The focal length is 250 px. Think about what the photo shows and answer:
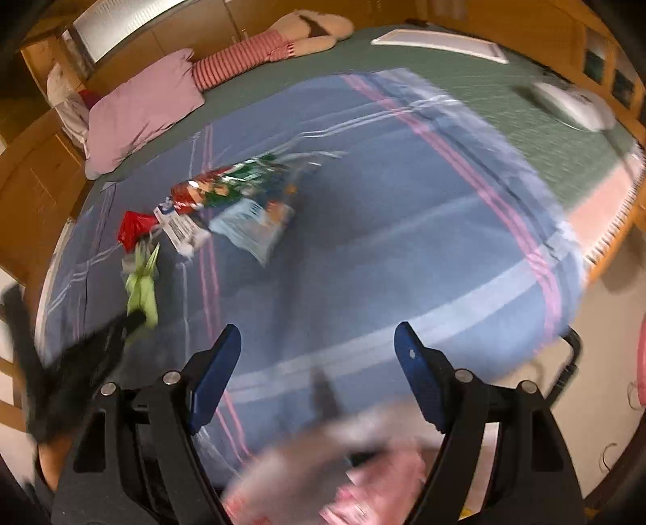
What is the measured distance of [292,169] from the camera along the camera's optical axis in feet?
1.03

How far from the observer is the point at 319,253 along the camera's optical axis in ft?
0.78

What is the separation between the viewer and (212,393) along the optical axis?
0.07 metres

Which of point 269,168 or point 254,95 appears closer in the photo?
point 269,168

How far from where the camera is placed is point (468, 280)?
190 millimetres

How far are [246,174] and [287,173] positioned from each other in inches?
2.16

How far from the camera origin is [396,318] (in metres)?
0.19

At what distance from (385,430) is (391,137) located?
0.34 meters

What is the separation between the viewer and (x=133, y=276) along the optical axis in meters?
0.21

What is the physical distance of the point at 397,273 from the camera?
211mm

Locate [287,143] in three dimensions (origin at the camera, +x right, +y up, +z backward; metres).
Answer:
(-0.051, 0.183, -0.352)

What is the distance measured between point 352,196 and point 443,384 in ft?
0.75

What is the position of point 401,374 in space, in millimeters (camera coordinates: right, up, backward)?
(63, -87, -171)

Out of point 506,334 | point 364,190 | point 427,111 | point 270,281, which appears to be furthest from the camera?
point 427,111

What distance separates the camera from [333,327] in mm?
199

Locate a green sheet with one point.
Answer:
[525,120]

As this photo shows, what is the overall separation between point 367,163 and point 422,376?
266mm

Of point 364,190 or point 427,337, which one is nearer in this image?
point 427,337
